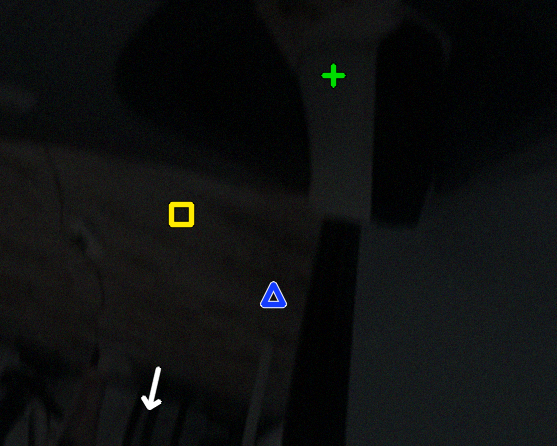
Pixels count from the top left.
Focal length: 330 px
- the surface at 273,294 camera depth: 1.7 m
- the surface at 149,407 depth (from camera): 2.8 m
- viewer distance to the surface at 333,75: 0.1 m
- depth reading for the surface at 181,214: 1.5 m
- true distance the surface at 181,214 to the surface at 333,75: 1.5 m
